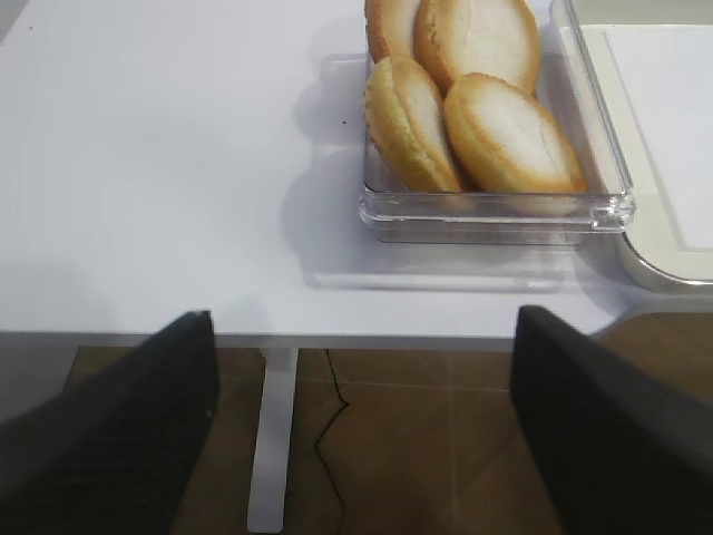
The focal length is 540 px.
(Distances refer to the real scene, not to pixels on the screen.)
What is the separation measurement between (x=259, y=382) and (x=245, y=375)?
0.109 ft

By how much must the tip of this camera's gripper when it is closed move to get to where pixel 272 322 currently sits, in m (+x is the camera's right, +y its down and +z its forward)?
(-0.046, 0.014, 0.166)

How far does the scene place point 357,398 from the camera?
1.040 m

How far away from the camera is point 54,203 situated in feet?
1.107

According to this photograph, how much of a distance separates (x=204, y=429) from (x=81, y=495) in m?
0.048

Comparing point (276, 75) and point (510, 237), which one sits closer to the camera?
point (510, 237)

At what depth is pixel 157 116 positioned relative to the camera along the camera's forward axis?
37.8 cm

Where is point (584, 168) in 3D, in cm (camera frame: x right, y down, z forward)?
(12.7, -4.1, 30.9)

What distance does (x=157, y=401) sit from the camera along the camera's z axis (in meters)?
0.091

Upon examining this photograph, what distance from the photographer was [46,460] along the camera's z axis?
2.45 inches

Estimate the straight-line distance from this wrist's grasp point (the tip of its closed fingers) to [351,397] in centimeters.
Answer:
95.9

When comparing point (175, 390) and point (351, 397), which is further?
point (351, 397)

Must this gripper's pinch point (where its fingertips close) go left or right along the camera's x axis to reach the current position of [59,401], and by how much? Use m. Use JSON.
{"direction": "left", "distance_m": 0.045}

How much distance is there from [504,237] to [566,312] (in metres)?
0.050

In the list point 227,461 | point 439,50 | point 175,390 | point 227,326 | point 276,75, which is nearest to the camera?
point 175,390

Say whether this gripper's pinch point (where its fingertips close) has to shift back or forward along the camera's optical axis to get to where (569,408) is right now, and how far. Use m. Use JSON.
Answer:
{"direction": "back", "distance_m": 0.028}

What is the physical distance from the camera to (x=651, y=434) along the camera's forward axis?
2.71 inches

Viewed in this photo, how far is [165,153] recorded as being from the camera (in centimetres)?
35.9

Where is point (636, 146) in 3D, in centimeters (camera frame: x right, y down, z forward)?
(17.6, -6.0, 34.7)

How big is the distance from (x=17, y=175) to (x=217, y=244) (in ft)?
0.484

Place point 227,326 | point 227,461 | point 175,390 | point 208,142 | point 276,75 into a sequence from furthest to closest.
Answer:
1. point 227,461
2. point 276,75
3. point 208,142
4. point 227,326
5. point 175,390

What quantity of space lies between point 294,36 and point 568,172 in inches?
9.51

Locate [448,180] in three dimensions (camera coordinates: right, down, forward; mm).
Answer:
(45, -31, 268)

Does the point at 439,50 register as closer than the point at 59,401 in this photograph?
No

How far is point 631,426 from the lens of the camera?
7.3 cm

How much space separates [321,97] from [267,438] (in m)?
0.775

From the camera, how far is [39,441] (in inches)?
2.67
